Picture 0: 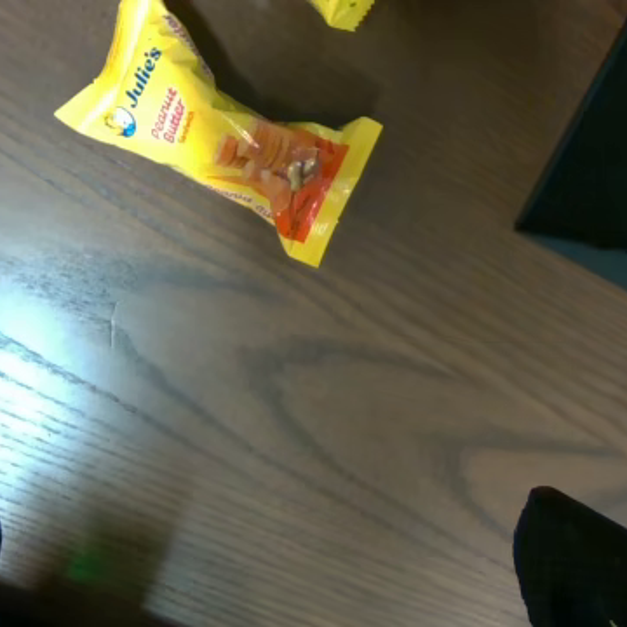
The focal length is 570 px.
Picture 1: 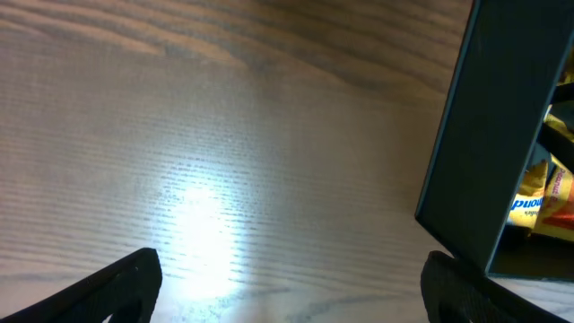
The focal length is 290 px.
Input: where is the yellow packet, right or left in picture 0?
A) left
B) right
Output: A
